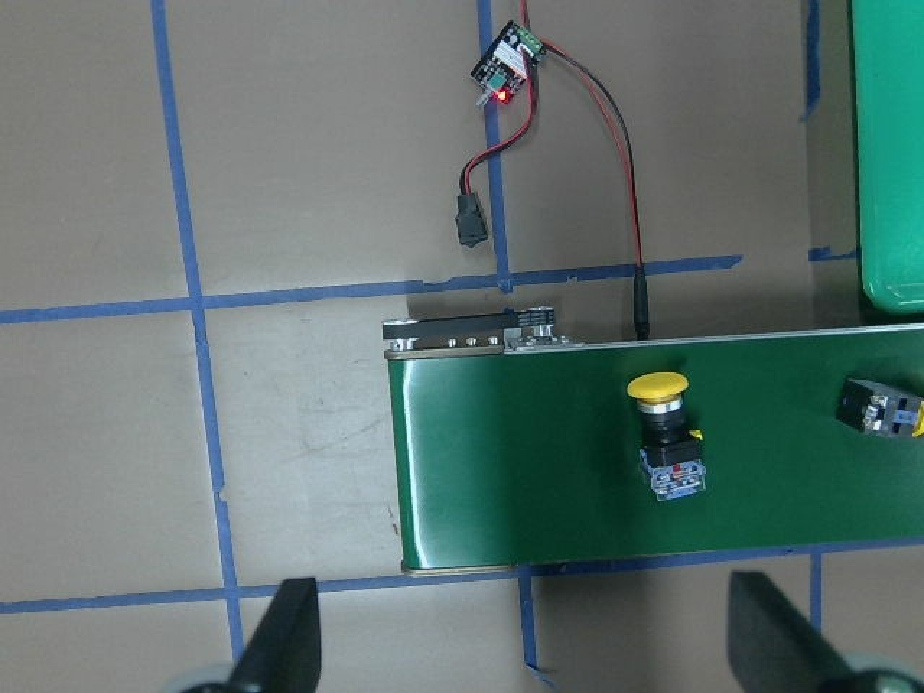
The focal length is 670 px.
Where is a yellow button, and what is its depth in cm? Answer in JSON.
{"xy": [653, 389], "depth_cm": 44.5}
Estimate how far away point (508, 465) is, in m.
0.46
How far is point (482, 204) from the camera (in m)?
0.51
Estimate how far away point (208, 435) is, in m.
0.53
